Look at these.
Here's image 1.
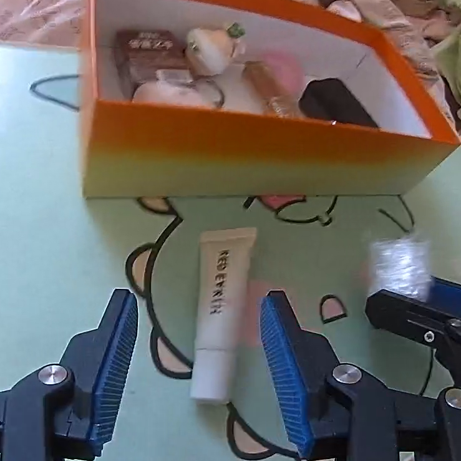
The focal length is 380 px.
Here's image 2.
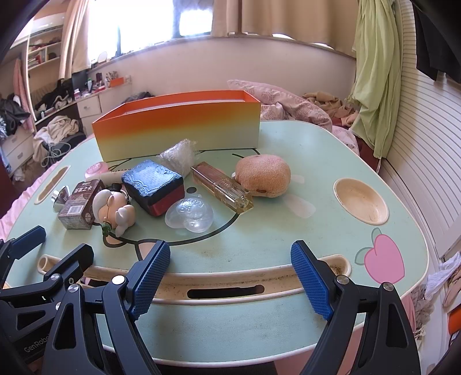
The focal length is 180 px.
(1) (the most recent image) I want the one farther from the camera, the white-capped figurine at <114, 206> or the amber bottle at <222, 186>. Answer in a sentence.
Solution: That's the amber bottle.
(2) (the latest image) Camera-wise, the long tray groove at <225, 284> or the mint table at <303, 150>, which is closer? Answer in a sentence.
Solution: Pretty sure it's the long tray groove.
